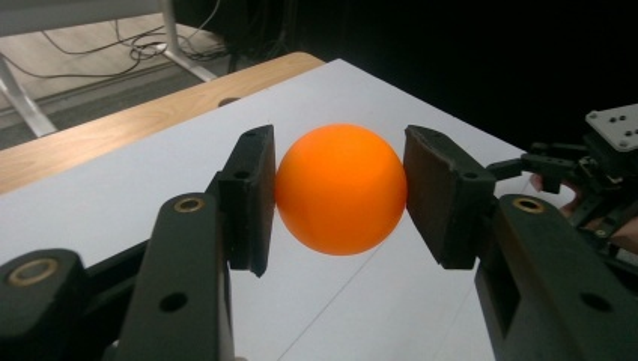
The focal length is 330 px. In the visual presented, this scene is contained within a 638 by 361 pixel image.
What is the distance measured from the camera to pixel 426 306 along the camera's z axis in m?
0.299

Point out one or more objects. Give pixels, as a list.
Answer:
- orange ball (342, 187)

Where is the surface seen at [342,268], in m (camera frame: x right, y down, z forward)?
(0.022, 0.084, 0.314)

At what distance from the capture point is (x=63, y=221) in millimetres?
304

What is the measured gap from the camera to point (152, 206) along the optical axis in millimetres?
332

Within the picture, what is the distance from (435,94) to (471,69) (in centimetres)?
17.0

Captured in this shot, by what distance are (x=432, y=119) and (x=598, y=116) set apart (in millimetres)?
263

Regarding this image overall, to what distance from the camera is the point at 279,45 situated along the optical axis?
161.2cm

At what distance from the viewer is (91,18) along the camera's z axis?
5.068 ft

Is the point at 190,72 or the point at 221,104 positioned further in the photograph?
the point at 190,72

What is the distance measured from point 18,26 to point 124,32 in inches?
33.24

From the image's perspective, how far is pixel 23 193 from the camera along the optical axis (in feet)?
1.056

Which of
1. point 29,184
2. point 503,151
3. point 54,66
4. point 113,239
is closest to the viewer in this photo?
point 113,239

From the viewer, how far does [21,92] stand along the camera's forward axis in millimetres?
1444

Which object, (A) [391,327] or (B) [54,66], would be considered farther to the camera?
(B) [54,66]

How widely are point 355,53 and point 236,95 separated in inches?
43.74

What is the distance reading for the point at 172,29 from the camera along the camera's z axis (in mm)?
1849

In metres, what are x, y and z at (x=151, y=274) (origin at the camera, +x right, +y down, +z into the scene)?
(-0.029, 0.016, 0.056)
